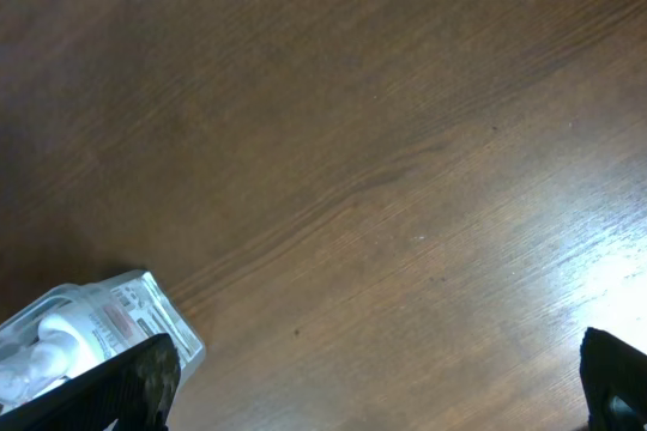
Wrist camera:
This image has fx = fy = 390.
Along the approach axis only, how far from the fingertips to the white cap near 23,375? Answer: roughly 12.9 cm
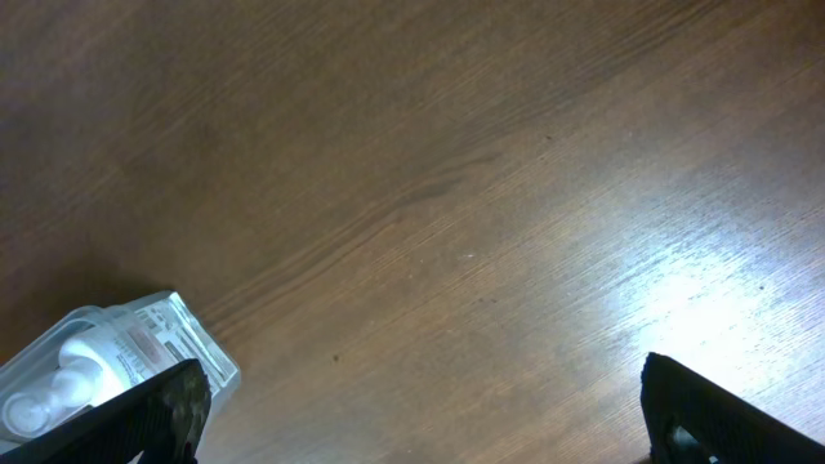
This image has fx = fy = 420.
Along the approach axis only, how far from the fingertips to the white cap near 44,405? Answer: roughly 12.8 cm
